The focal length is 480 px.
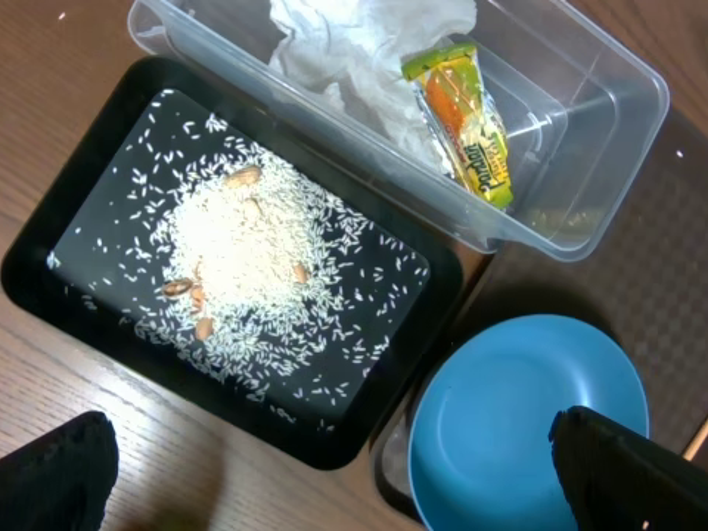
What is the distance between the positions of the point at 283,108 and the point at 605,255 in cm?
30.2

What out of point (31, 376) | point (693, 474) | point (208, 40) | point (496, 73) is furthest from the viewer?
point (496, 73)

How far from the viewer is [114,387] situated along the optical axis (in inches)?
13.50

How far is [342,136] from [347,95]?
3.8cm

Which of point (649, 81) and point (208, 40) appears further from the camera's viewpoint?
point (649, 81)

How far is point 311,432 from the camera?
0.374 meters

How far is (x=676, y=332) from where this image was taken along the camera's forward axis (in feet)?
1.471

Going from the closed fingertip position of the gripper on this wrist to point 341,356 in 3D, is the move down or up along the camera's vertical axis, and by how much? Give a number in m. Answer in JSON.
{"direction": "down", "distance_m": 0.037}

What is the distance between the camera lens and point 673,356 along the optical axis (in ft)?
1.474

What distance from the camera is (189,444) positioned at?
35.9 cm

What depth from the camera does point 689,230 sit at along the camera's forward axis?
445mm

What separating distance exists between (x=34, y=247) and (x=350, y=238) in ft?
0.732

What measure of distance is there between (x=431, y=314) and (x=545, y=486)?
185 mm

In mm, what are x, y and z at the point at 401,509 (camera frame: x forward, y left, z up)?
(397, -39, -202)

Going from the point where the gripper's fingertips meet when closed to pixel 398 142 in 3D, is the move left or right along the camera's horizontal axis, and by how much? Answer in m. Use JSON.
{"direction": "right", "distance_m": 0.037}

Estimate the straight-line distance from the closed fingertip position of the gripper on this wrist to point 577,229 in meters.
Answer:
0.271

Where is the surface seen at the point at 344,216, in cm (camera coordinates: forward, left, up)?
(36.9, 0.8, 3.8)

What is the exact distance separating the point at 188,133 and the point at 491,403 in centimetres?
32.3

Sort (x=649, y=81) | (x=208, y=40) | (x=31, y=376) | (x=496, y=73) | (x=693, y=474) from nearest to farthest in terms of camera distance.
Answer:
(x=693, y=474) < (x=208, y=40) < (x=649, y=81) < (x=31, y=376) < (x=496, y=73)

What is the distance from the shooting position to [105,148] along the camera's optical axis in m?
0.324

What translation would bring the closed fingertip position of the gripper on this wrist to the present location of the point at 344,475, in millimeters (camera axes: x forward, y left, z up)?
(292, 3, -137)

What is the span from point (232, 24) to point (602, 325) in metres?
0.391

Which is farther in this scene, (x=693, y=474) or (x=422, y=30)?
(x=422, y=30)

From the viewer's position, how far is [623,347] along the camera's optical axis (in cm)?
43.6

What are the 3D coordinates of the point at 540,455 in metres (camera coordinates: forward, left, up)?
(0.419, -0.160, -0.164)

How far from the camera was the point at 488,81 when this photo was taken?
38.5 cm
